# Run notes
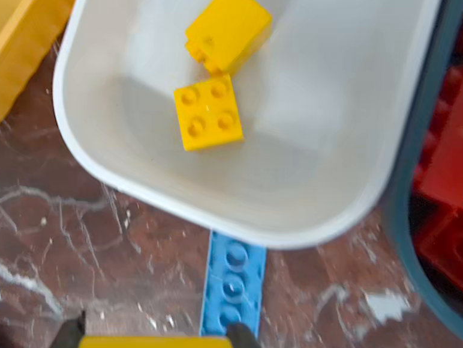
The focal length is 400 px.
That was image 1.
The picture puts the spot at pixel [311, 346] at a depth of 256mm.
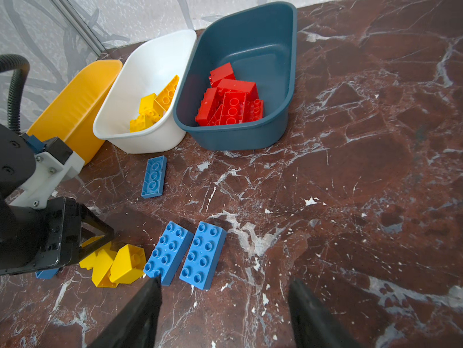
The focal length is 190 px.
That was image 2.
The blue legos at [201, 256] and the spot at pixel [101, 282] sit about 132mm from each other.
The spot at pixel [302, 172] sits 251mm from the camera.
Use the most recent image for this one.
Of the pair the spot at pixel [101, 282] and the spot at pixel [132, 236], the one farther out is the spot at pixel [132, 236].
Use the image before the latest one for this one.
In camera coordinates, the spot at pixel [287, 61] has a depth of 250mm.
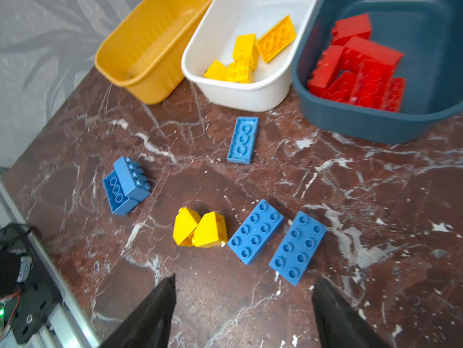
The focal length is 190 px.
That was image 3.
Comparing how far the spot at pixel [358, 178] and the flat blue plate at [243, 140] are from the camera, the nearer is the spot at pixel [358, 178].
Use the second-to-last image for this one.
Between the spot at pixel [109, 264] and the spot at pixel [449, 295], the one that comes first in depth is the spot at pixel [449, 295].
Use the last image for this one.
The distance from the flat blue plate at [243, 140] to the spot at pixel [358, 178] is 152mm.
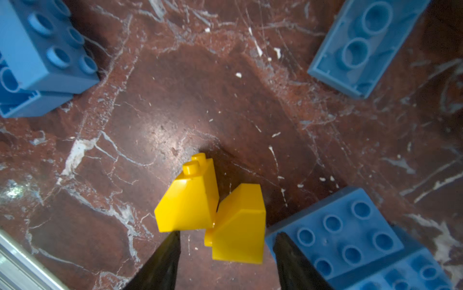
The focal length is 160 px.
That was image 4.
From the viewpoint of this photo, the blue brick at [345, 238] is 97mm away.
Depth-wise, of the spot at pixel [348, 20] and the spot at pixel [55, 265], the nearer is the spot at pixel [348, 20].
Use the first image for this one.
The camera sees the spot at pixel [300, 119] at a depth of 250mm.
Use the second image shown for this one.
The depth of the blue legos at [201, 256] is 217mm.
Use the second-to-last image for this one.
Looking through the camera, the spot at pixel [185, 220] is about 238mm away.
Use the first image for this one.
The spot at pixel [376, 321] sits 254mm from the camera.
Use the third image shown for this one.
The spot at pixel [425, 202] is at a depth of 190mm.
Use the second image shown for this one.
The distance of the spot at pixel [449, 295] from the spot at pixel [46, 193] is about 396mm.
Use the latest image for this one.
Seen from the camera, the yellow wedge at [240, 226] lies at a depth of 87mm.
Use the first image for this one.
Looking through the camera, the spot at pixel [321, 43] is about 249mm away.
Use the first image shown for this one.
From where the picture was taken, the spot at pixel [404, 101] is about 186mm away.
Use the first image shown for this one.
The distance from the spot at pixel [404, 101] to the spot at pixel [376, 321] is 123mm.
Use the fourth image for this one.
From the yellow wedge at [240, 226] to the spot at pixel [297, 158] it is 55mm.
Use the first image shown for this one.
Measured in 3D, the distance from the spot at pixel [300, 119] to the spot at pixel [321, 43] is 44mm.
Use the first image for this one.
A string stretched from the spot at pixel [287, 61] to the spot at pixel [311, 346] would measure 152mm.
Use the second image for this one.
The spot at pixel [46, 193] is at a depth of 210mm.
